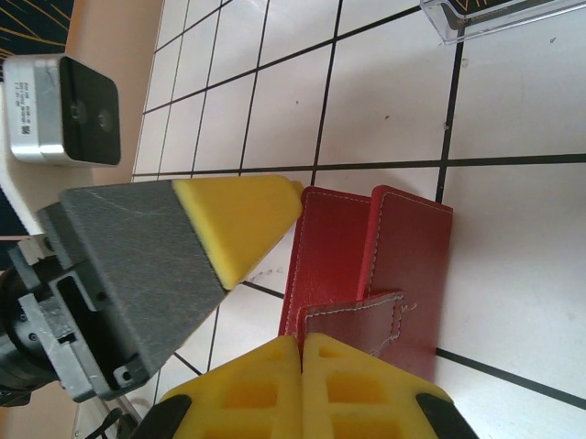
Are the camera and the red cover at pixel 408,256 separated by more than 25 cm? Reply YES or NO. NO
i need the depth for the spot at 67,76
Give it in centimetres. 14.5 cm
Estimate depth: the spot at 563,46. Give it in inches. 6.5 in
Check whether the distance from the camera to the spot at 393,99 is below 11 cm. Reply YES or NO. NO
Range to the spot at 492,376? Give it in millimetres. 167 mm
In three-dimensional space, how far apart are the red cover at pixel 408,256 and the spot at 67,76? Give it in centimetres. 15.7 cm
